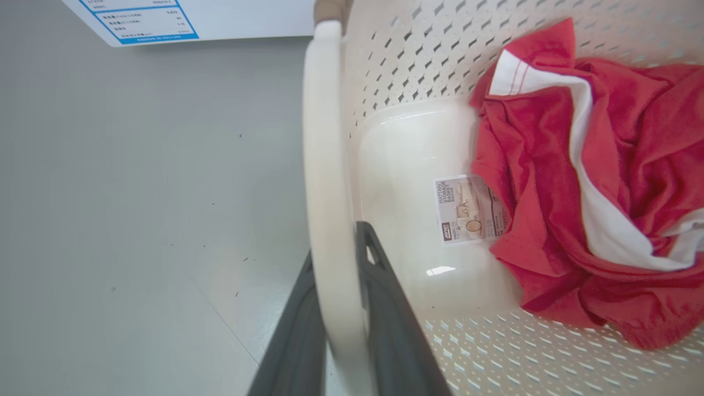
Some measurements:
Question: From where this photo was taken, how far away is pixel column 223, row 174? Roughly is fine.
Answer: Roughly 21cm

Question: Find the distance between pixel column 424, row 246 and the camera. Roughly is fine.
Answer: Roughly 22cm

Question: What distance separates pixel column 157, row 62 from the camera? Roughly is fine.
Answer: Roughly 21cm

